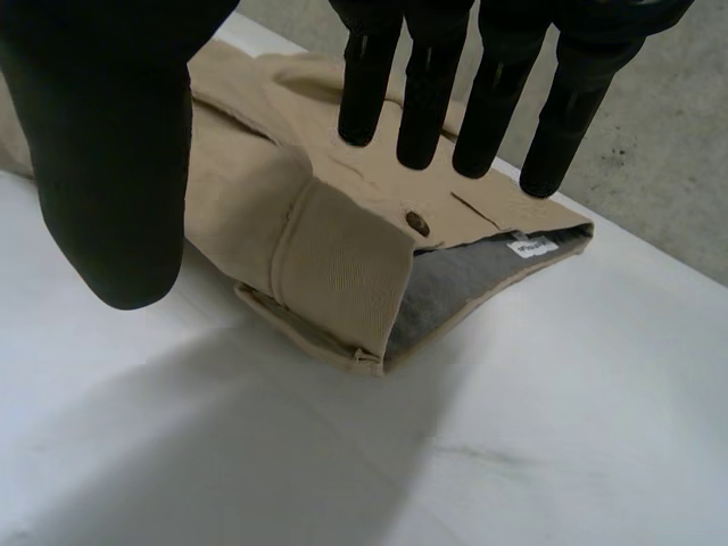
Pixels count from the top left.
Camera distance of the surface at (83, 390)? ~5.6 inches.
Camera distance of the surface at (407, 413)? ~7.0 inches.
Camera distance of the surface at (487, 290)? ~10.8 inches.
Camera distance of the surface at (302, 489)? ~5.5 inches.
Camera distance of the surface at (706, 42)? ~18.9 inches.
